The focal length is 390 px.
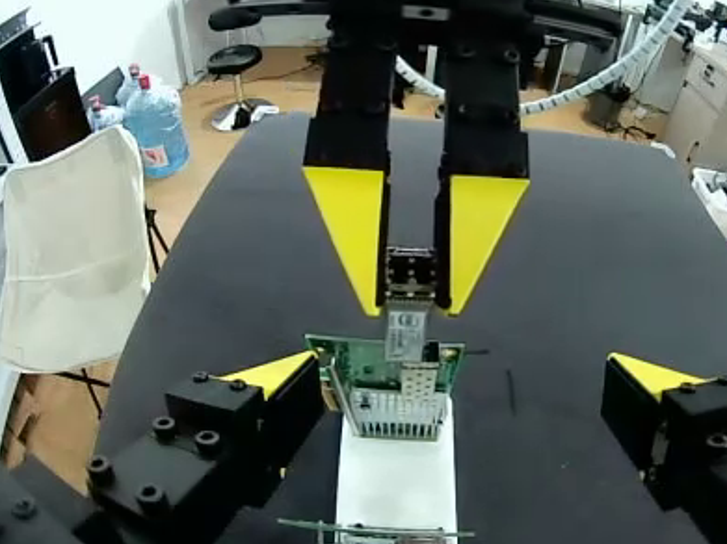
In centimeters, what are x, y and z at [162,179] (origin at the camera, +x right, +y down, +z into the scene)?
(-103.7, -41.2, 175.4)

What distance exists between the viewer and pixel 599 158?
476 mm

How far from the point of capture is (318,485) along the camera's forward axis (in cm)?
25.3

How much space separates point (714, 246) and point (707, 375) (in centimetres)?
21.2

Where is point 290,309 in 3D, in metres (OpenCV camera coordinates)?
(-0.066, 0.034, 0.350)

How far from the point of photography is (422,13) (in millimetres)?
125

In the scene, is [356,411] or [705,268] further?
[705,268]

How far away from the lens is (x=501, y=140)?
0.12m

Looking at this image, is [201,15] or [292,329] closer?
[292,329]

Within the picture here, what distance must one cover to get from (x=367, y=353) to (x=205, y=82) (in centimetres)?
295.8

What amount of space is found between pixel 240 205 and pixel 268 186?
0.141 ft

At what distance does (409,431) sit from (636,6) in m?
2.59

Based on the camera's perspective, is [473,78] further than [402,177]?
No

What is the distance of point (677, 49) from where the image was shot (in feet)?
4.86

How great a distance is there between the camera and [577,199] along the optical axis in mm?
421

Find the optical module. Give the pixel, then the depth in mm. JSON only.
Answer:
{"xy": [409, 277], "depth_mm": 128}

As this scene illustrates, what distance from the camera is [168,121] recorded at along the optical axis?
5.226 ft

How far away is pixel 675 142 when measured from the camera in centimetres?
145.5
